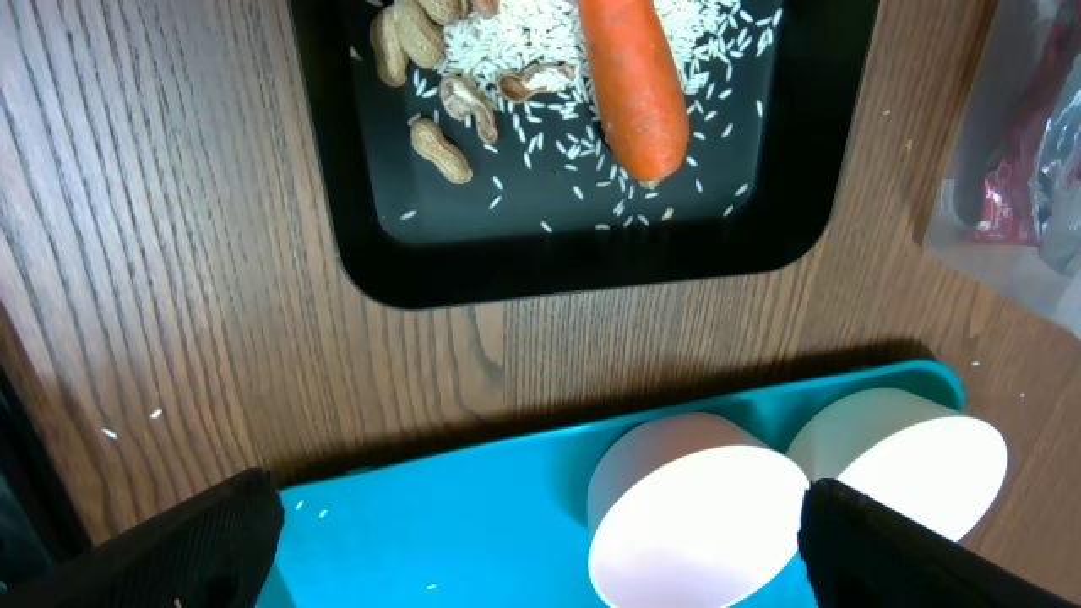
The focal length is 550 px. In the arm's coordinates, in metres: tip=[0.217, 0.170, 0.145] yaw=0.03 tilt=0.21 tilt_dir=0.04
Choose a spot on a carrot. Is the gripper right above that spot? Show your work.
Carrot: pixel (635, 78)
Where the gripper would land: (464, 230)
Offset right in the picture ~ 0.059 m
Offset up in the picture ~ 0.060 m
Picture right, in the arm's axes = (cos(yaw), sin(yaw)) = (cos(0.03), sin(0.03)) = (1.000, 0.030)
Picture up, in the arm's axes = (-sin(yaw), cos(yaw)) = (-0.030, 1.000)
Move = offset right * picture right + offset up * picture up = 0.059 * (1.000, 0.030) + 0.060 * (-0.030, 1.000) = (0.057, 0.062) m
Target = tip + move = (0.217, 0.170) + (0.057, 0.062) = (0.274, 0.232) m
Length of the move = sqrt(0.057**2 + 0.062**2) = 0.084 m
Lined up (within 0.02 m)? 0.084 >= 0.02, so no
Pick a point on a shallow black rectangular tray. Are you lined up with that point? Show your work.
Shallow black rectangular tray: pixel (467, 255)
Where the gripper would land: (464, 230)
Offset right in the picture ~ 0.001 m
Offset up in the picture ~ -0.009 m
Picture right, in the arm's axes = (cos(yaw), sin(yaw)) = (cos(0.03), sin(0.03)) = (1.000, 0.030)
Picture up, in the arm's axes = (-sin(yaw), cos(yaw)) = (-0.030, 1.000)
Move = offset right * picture right + offset up * picture up = 0.001 * (1.000, 0.030) + (-0.009) * (-0.030, 1.000) = (0.001, -0.009) m
Target = tip + move = (0.217, 0.170) + (0.001, -0.009) = (0.218, 0.161) m
Length of the move = sqrt(0.001**2 + (-0.009)**2) = 0.009 m
Lined up (within 0.02 m)? 0.009 < 0.02, so yes
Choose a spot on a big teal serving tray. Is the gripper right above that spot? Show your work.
Big teal serving tray: pixel (448, 529)
Where the gripper would land: (464, 230)
Offset right in the picture ~ -0.017 m
Offset up in the picture ~ -0.171 m
Picture right, in the arm's axes = (cos(yaw), sin(yaw)) = (cos(0.03), sin(0.03)) = (1.000, 0.030)
Picture up, in the arm's axes = (-sin(yaw), cos(yaw)) = (-0.030, 1.000)
Move = offset right * picture right + offset up * picture up = -0.017 * (1.000, 0.030) + (-0.171) * (-0.030, 1.000) = (-0.012, -0.172) m
Target = tip + move = (0.217, 0.170) + (-0.012, -0.172) = (0.205, -0.002) m
Length of the move = sqrt((-0.012)**2 + (-0.172)**2) = 0.172 m
Lined up (within 0.02 m)? 0.172 >= 0.02, so no
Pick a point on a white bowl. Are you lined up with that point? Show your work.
White bowl: pixel (918, 455)
Where the gripper would land: (464, 230)
Offset right in the picture ~ 0.224 m
Offset up in the picture ~ -0.118 m
Picture right, in the arm's axes = (cos(yaw), sin(yaw)) = (cos(0.03), sin(0.03)) = (1.000, 0.030)
Picture up, in the arm's axes = (-sin(yaw), cos(yaw)) = (-0.030, 1.000)
Move = offset right * picture right + offset up * picture up = 0.224 * (1.000, 0.030) + (-0.118) * (-0.030, 1.000) = (0.228, -0.111) m
Target = tip + move = (0.217, 0.170) + (0.228, -0.111) = (0.445, 0.059) m
Length of the move = sqrt(0.228**2 + (-0.111)**2) = 0.254 m
Lined up (within 0.02 m)? 0.254 >= 0.02, so no
